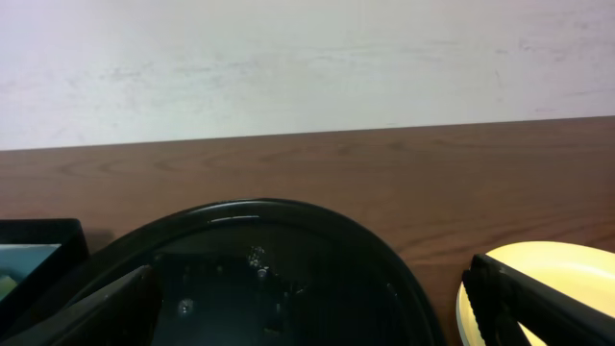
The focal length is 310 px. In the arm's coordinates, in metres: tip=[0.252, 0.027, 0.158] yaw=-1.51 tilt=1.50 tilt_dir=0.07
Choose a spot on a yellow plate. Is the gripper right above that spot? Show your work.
Yellow plate: pixel (571, 267)
Where the gripper would land: below the image
Offset right in the image ≈ 0.220 m
Offset up in the image ≈ 0.132 m
Image right, in the arm's axes = (cos(yaw), sin(yaw)) = (cos(-1.51), sin(-1.51)) = (0.061, -0.998)
Image up, in the arm's axes = (-sin(yaw), cos(yaw)) = (0.998, 0.061)
Move = offset right * image right + offset up * image up = 0.220 * (0.061, -0.998) + 0.132 * (0.998, 0.061) = (0.145, -0.212) m
Target = tip + move = (0.252, 0.027) + (0.145, -0.212) = (0.397, -0.185) m
Distance to move = sqrt(0.145^2 + (-0.212)^2) = 0.257 m
Lined up (within 0.02 m)? 0.257 >= 0.02, so no
